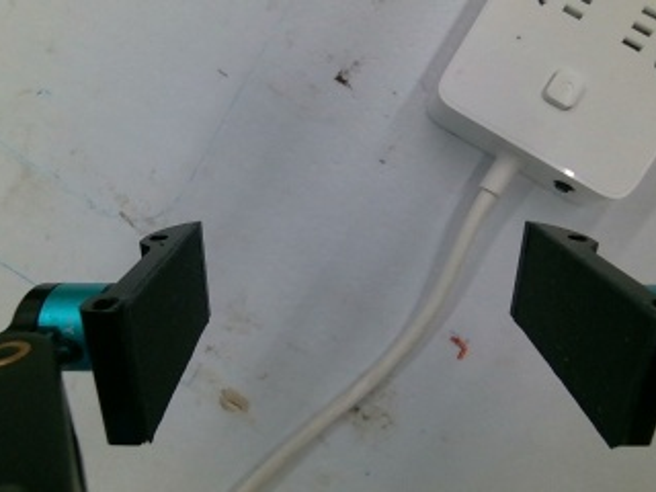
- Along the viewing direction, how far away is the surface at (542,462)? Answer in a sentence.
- The image puts the surface at (542,462) at a depth of 20.4 cm.
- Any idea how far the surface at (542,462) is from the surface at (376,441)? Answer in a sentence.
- Going straight from the surface at (542,462) to the surface at (376,441) covers 7.6 cm.
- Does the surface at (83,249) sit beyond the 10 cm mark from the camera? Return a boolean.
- true
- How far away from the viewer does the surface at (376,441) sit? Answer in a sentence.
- Looking through the camera, the surface at (376,441) is about 21.1 cm away.
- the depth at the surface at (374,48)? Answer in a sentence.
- The depth at the surface at (374,48) is 20.6 cm.
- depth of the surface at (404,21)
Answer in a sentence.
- From the viewpoint of this photo, the surface at (404,21) is 20.5 cm away.
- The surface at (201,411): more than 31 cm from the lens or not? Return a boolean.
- false
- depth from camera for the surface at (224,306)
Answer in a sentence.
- The z-distance from the camera to the surface at (224,306) is 21.7 cm.
